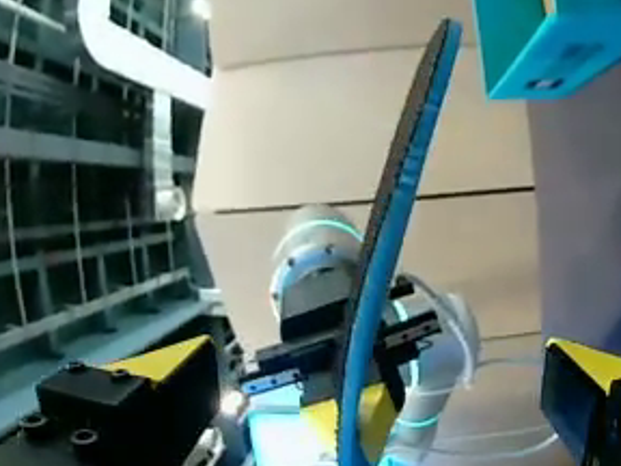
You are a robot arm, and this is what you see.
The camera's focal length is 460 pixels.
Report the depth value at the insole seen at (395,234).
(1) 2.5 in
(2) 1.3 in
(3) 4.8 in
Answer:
3
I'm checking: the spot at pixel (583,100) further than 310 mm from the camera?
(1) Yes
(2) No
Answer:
1
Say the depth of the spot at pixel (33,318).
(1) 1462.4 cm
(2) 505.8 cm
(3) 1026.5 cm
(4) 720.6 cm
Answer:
2
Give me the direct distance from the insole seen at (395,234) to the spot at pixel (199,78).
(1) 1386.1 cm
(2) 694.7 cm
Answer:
2
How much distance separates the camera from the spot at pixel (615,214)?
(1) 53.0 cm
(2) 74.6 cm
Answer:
1
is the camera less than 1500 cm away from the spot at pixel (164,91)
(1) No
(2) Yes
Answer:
2
